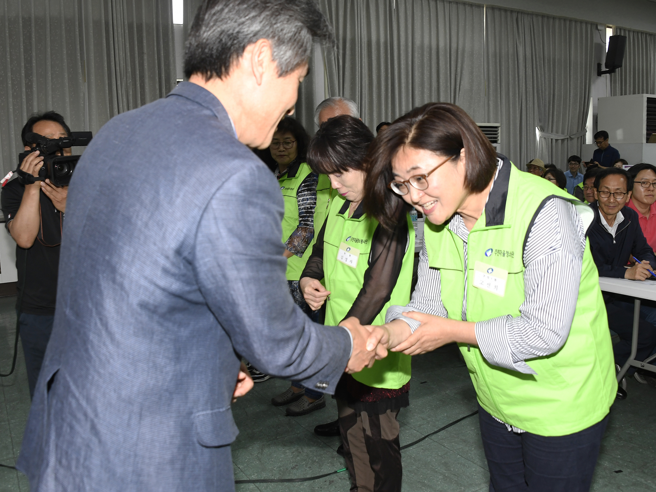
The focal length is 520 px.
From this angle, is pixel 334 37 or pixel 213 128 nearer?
pixel 213 128

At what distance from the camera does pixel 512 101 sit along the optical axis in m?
8.90

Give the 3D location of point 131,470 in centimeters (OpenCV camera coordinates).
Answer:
(-29, 34, 78)

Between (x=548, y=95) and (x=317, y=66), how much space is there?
15.4 feet

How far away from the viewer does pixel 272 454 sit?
246cm

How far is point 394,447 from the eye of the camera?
1.71 m

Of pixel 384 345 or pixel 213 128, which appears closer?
pixel 213 128

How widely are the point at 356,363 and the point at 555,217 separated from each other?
1.69 feet

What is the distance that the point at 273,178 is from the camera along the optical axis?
0.78 metres

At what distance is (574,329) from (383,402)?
736mm

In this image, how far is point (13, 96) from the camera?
5.78m

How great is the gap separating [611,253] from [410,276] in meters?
2.09

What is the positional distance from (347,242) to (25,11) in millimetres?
5844

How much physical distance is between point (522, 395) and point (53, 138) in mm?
1961

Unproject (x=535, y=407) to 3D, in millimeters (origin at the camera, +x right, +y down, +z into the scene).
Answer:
(476, 371, 1194)

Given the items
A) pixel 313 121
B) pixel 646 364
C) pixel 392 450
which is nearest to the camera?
pixel 392 450

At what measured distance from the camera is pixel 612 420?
8.94 feet

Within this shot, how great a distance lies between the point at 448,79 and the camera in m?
8.32

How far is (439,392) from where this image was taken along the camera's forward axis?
3107mm

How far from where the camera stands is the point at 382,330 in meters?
1.23

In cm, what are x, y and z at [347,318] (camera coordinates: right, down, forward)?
(6, 20, 147)

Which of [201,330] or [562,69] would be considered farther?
[562,69]

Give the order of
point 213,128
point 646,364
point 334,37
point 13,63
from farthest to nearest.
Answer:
point 13,63 > point 646,364 > point 334,37 > point 213,128
